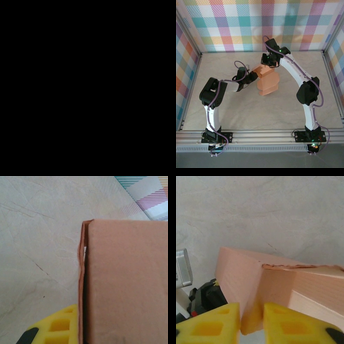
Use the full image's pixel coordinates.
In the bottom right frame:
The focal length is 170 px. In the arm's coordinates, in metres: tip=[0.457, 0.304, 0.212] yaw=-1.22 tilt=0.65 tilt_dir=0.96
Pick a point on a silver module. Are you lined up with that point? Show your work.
Silver module: pixel (177, 268)
Where the gripper would land if it went straight down: (299, 275)
Error right in the image ≈ -0.111 m
Error up in the image ≈ 0.018 m
Image right, in the arm's axes = (cos(yaw), sin(yaw)) = (cos(-1.22), sin(-1.22)) = (0.344, -0.939)
Image up, in the arm's axes = (-sin(yaw), cos(yaw)) = (0.939, 0.344)
Move = error right × image right + error up × image up = -0.111 × (0.344, -0.939) + 0.018 × (0.939, 0.344) = (-0.021, 0.110) m
New position = tip + move = (0.457, 0.304) + (-0.021, 0.110) = (0.436, 0.414) m
Length of the move = √((-0.021)² + 0.110²) = 0.112 m
Lined up (within 0.02 m)? 0.112 ≥ 0.02, so no
